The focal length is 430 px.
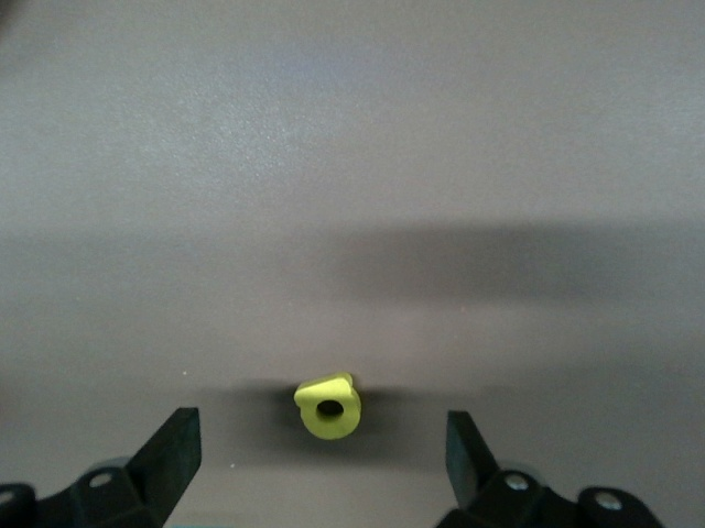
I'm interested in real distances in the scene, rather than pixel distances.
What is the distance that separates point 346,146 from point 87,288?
0.127m

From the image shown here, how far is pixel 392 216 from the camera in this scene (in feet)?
0.542

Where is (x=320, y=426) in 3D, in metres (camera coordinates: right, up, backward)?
(-0.014, -0.065, -0.173)

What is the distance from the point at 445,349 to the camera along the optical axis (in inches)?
6.76

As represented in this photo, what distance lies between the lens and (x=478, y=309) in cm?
16.8

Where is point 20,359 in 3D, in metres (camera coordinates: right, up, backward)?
(-0.152, -0.042, -0.191)

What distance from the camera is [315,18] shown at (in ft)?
0.514

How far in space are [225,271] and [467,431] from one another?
11.0 cm

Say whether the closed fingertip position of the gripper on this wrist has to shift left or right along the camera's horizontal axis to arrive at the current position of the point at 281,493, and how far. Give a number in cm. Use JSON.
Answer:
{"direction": "left", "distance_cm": 2.2}

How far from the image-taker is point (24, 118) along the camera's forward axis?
0.570ft

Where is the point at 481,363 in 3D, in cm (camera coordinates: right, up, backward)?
(5.1, -3.9, -17.1)

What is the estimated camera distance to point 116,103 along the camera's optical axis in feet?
0.554

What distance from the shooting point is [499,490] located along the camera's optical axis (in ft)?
0.334

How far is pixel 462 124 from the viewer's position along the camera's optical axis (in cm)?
15.7

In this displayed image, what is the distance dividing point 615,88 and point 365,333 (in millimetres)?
129

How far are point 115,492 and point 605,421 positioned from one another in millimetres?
173

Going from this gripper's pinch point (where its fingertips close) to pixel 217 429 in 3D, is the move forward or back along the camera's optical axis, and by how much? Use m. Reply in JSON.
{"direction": "forward", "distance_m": 0.023}

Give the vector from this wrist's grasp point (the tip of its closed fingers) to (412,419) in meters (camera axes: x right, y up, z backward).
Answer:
(0.035, -0.005, -0.014)

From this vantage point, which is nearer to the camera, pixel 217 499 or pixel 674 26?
pixel 674 26

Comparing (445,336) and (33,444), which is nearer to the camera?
(445,336)

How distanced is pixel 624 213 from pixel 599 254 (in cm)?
1.7

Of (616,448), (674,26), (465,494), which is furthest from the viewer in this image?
(616,448)

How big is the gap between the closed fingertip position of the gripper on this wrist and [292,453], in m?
0.036

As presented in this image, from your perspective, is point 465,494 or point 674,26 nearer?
point 465,494

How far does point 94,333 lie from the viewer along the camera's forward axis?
0.609ft

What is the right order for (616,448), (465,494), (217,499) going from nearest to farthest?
(465,494) → (616,448) → (217,499)
